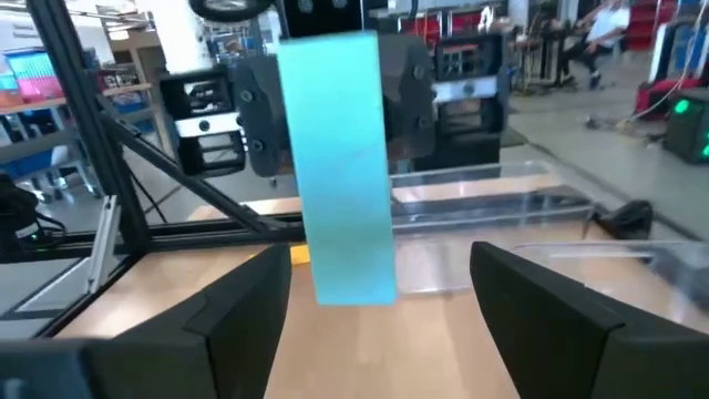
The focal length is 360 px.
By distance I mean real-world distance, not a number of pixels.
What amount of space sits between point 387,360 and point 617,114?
4.433 meters

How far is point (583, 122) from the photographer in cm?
376.0

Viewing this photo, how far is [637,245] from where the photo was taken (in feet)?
0.911

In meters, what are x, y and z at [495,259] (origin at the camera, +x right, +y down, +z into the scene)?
(0.037, 0.016, 0.092)

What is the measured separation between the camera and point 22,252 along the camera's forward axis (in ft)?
2.004

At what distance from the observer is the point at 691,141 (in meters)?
2.522

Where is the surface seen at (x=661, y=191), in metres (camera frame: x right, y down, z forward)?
(1.927, -0.031, 2.209)

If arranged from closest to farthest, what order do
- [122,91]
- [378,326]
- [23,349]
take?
[23,349] → [378,326] → [122,91]

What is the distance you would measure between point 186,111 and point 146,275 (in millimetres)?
443

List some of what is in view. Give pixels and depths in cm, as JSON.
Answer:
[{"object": "teal block", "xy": [337, 166], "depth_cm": 11.3}]

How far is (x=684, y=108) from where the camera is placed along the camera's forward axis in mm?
2608

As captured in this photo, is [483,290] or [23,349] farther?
[483,290]

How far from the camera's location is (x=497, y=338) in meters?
0.092

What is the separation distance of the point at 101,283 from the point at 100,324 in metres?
0.101

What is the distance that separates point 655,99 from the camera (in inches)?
130.06

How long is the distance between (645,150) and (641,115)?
76.0cm

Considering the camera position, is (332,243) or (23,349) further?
(332,243)

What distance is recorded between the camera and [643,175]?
245.2 cm
